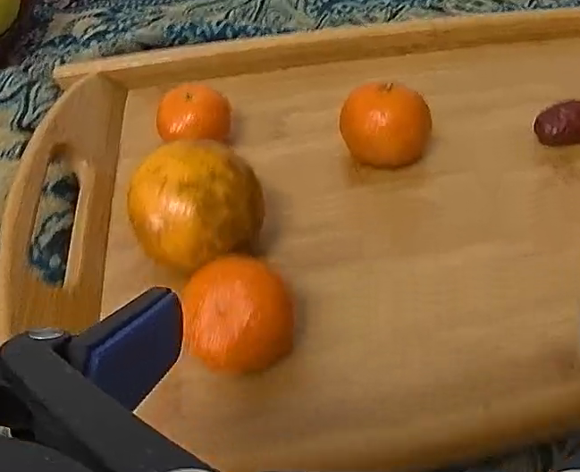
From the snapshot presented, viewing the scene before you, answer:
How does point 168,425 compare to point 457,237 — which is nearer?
point 168,425

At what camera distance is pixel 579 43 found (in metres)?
0.368

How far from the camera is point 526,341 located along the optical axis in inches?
9.21

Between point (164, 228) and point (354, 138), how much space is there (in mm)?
99

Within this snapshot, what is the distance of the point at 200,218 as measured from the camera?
0.787 feet

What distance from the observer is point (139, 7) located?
480 mm

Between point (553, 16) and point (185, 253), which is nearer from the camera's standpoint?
point (185, 253)

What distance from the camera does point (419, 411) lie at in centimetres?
22.1

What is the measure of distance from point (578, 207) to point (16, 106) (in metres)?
0.313

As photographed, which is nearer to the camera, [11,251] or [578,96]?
[11,251]

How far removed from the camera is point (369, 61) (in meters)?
0.371

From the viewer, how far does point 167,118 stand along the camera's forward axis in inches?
12.13

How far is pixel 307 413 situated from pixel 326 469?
34 millimetres

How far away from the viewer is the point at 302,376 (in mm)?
235

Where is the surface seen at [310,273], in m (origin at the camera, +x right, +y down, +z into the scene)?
(0.008, 0.015, 0.266)

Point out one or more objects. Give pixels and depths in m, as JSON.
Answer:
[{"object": "big mottled orange", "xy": [196, 204], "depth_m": 0.240}, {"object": "wooden tray", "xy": [464, 284], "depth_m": 0.255}]

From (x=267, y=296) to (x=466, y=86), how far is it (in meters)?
0.189

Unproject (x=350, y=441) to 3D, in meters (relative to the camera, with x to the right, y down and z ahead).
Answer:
(0.017, 0.062, 0.195)
